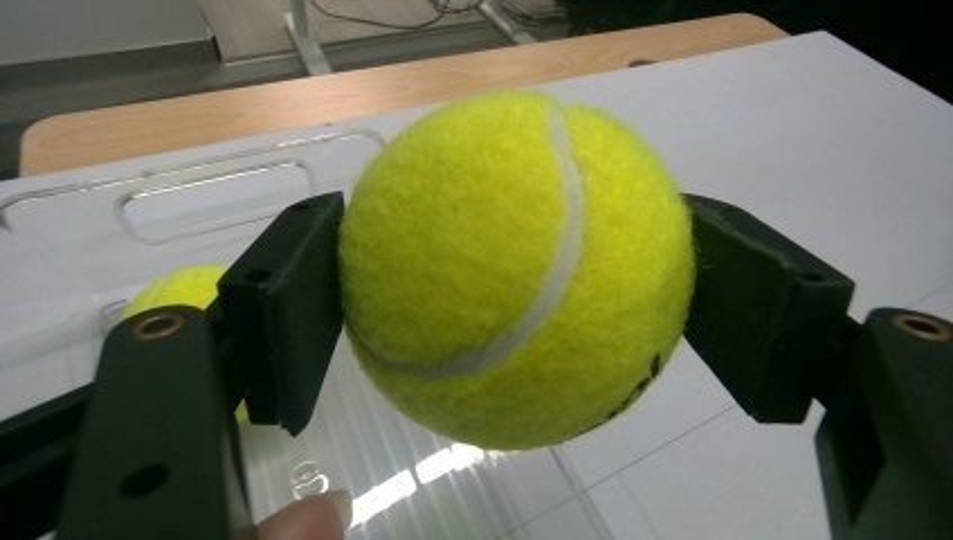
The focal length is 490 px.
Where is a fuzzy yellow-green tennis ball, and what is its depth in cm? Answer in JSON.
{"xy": [518, 253], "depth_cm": 7.7}
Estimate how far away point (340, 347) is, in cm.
24.8
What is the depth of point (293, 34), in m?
1.678
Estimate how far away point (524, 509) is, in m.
0.210
